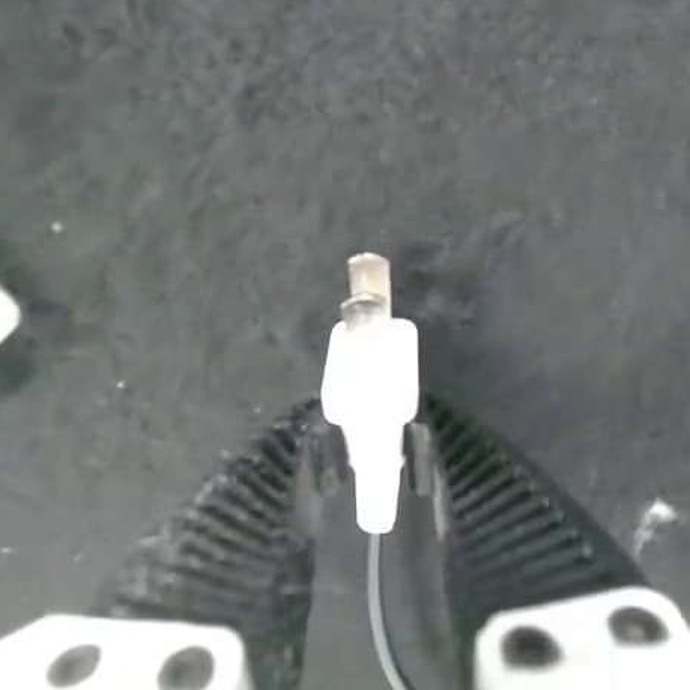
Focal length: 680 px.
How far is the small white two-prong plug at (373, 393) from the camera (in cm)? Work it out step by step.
Physical span ≈ 1.6 cm
Edge pixels: (320, 393), (418, 393)
Span in pixels = 418 - 320 = 98 px
Depth = focal length * physical span / span in pixels = 680 * 1.6 / 98 = 11.1 cm
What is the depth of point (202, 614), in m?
0.08
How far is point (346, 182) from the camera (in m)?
0.12
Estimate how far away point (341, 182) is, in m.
0.12
